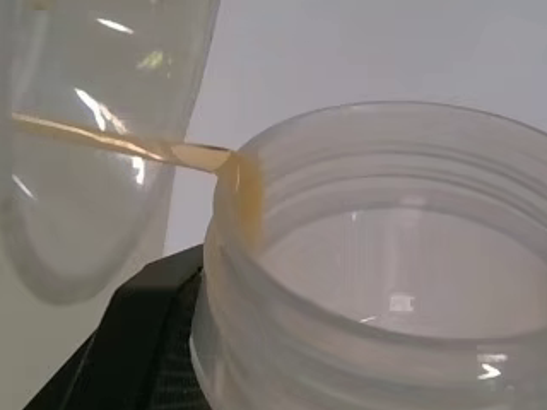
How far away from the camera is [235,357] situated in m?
0.07

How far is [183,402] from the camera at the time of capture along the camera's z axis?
7.3cm

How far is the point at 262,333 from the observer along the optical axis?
71 millimetres

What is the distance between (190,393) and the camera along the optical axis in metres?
0.07

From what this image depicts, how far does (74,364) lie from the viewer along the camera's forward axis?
0.07 m

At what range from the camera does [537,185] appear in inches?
3.43

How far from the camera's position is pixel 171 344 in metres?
0.07

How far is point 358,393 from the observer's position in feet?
0.22

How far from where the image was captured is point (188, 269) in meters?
0.08
